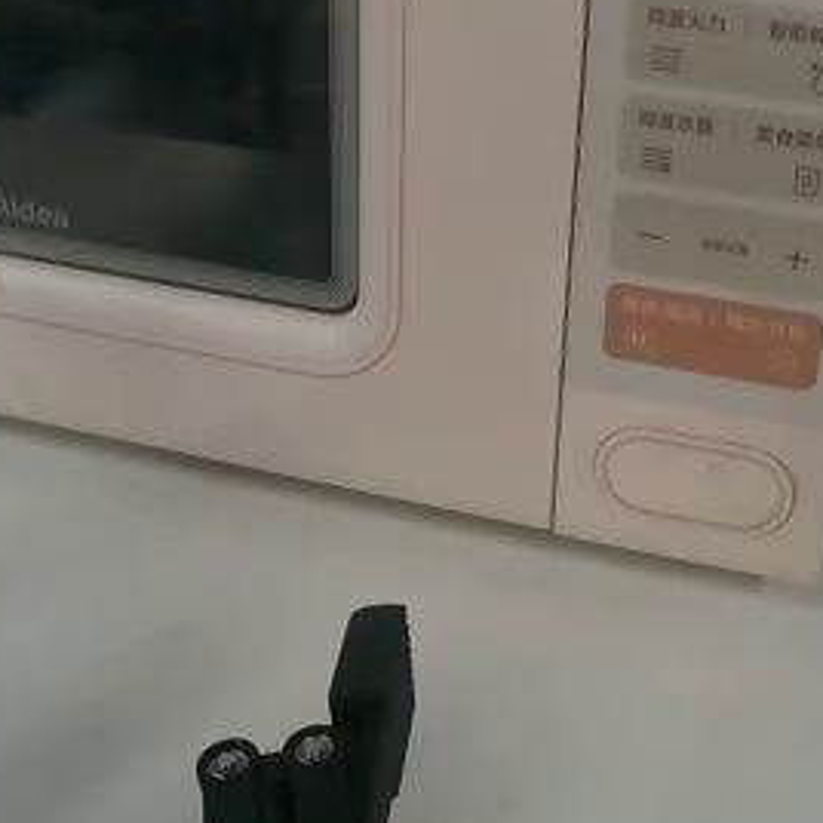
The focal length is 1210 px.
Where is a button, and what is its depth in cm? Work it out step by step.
Position in the image: (695, 477)
Edge pixels: (594, 463), (793, 499)
Apparent size = √((793 − 594)² + (499 − 463)²) = 202 px
True size ≈ 5.8 cm
Depth = focal length × true size / apparent size = 1210 × 5.8 / 202 = 34.7 cm
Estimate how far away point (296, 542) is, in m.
0.37
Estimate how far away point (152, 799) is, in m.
0.28
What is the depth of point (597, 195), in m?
0.32
